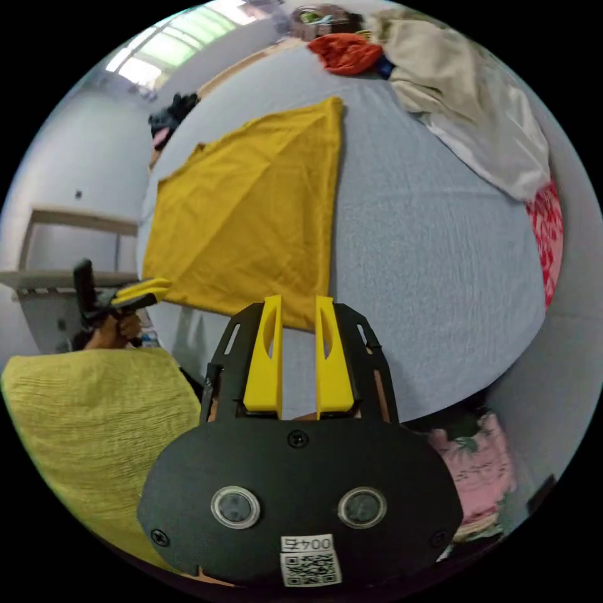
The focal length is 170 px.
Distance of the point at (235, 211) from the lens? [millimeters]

Estimated at 313 millimeters.

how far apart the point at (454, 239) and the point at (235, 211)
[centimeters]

Somewhere around 39.5 centimeters.

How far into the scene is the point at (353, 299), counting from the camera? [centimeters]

Approximately 25.4 centimeters.

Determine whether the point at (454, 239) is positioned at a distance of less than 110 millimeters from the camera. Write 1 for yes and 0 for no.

0

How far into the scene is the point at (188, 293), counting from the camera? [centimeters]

Approximately 38.4 centimeters.

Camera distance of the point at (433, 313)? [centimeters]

20.9 centimeters.

